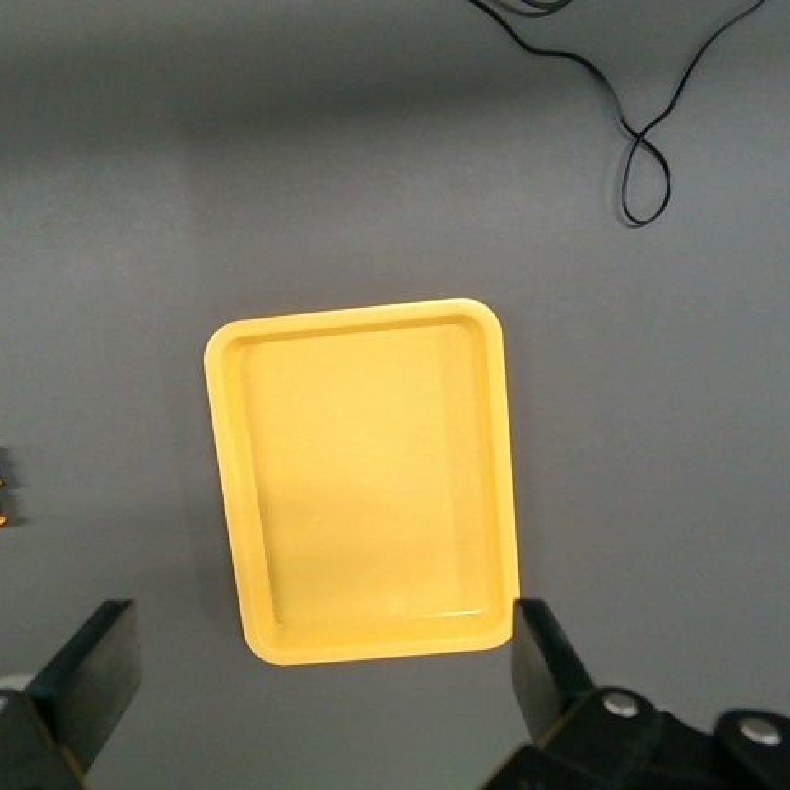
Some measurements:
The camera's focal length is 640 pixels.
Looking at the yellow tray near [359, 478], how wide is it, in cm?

I'd put it at 27 cm.

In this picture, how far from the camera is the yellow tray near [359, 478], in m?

Close to 0.61 m.

